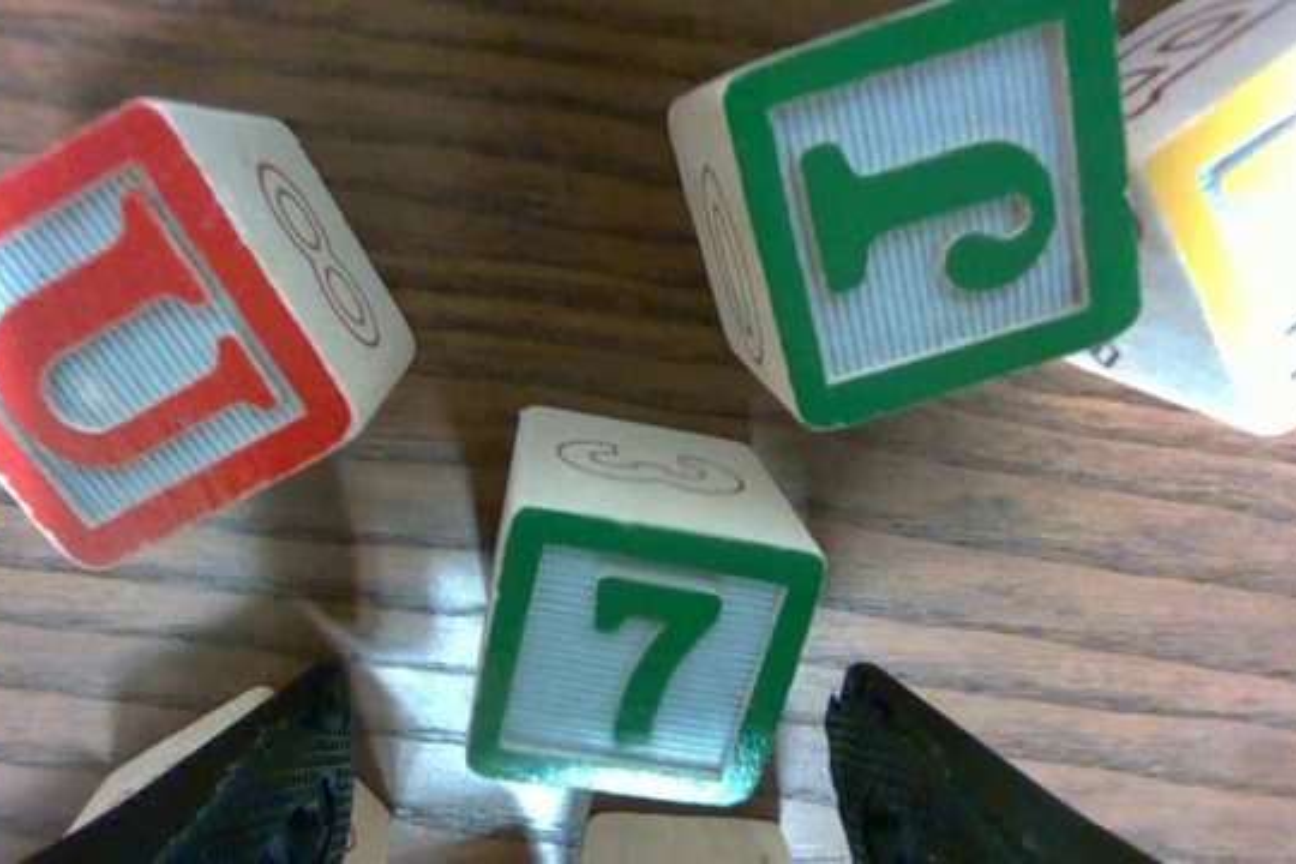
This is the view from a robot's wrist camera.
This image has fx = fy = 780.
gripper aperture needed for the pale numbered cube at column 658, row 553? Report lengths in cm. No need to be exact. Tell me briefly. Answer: Best guess: 3 centimetres.
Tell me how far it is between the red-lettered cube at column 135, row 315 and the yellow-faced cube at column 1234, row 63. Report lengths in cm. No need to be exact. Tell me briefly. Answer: Around 9 centimetres.
